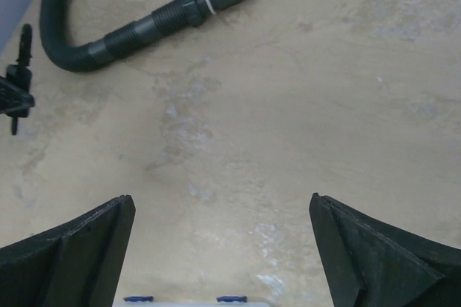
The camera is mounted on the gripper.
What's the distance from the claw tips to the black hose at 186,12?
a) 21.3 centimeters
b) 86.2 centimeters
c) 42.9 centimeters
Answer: c
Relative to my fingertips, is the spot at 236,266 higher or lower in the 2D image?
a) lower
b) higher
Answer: a
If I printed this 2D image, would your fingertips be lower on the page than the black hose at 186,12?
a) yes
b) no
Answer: a
